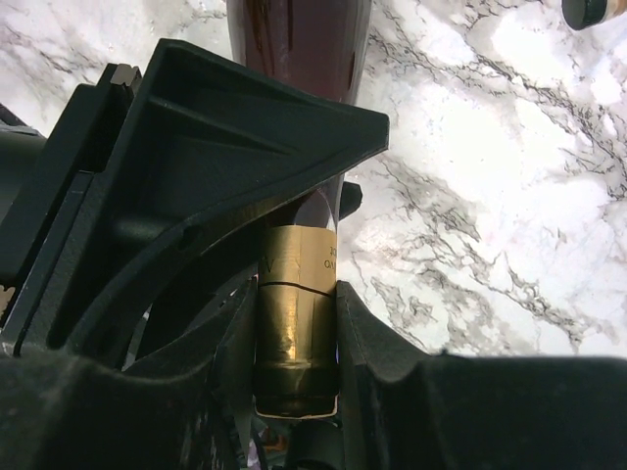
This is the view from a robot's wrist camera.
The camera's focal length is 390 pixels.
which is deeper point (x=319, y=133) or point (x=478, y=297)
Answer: point (x=478, y=297)
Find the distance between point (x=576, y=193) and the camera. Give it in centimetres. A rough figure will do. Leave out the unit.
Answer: 31
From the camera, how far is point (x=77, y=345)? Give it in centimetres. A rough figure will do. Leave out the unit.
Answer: 8
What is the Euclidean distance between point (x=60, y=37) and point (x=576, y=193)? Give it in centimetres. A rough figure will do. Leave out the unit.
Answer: 45
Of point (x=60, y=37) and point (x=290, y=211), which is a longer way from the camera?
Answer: point (x=60, y=37)
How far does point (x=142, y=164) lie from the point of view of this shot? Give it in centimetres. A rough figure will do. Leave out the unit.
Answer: 11
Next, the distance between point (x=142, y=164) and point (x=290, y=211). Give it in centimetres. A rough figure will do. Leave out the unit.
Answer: 5
